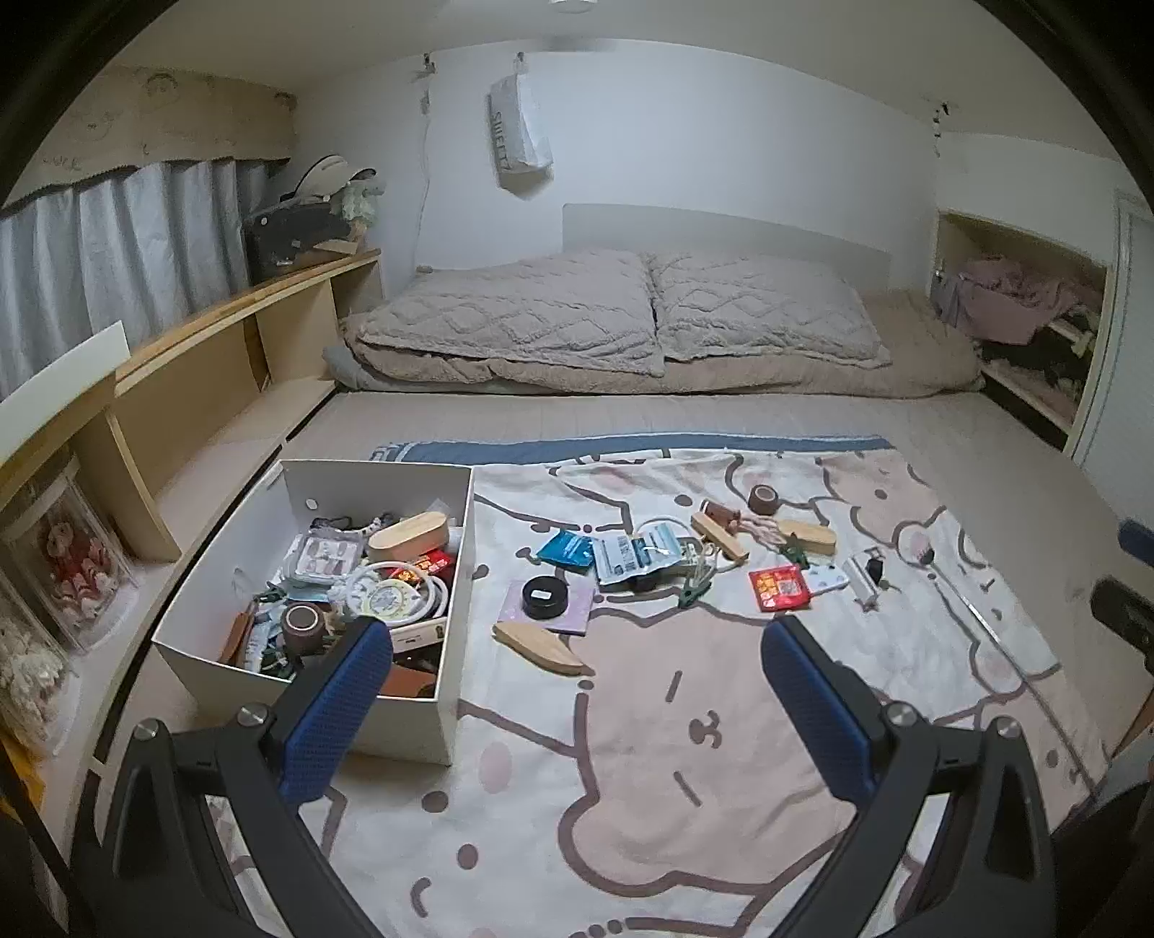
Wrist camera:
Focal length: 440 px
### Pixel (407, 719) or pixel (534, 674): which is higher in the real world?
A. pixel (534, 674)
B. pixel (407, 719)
B.

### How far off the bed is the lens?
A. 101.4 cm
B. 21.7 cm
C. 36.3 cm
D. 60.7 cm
C.

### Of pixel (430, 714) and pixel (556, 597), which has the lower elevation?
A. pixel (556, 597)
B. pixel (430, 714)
A.

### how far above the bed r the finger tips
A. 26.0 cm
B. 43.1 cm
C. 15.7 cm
A.

